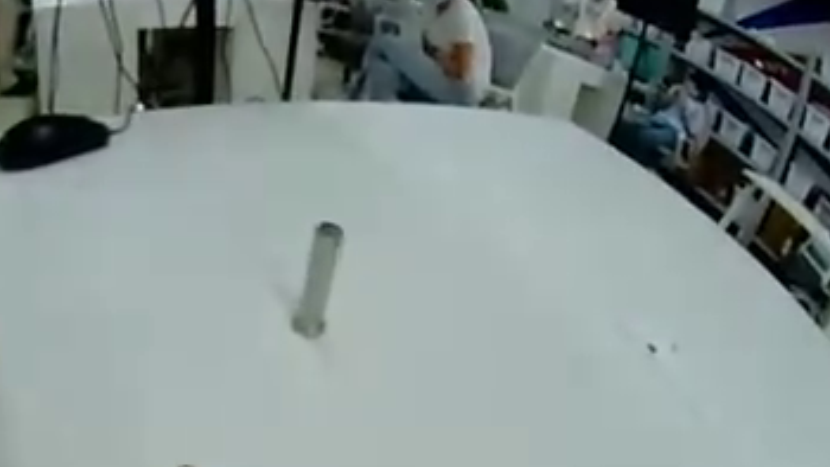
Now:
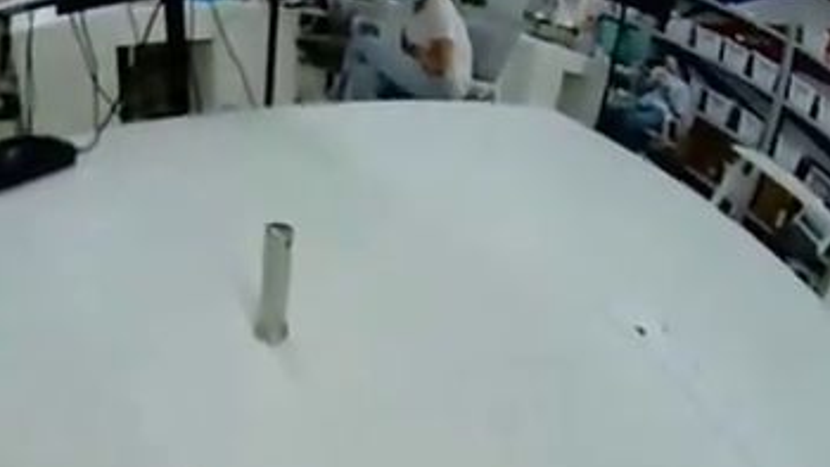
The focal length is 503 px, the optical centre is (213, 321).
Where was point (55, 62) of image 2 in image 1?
[81, 42]
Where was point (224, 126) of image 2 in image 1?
[256, 117]
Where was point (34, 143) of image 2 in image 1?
[66, 122]
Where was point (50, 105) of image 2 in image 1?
[74, 84]
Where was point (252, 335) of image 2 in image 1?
[289, 329]
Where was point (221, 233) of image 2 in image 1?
[257, 226]
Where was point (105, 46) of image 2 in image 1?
[129, 28]
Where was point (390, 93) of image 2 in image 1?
[410, 94]
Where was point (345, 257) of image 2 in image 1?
[378, 258]
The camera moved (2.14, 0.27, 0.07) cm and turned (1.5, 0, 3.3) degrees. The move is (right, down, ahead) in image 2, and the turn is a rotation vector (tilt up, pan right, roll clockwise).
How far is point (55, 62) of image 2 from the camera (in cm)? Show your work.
Same point in image 1: (81, 42)
Lens distortion: too large to triangulate
Estimated depth ~ 178.9 cm
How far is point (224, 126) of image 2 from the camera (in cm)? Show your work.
Same point in image 1: (256, 117)
Lens distortion: too large to triangulate
Estimated depth ~ 52.7 cm
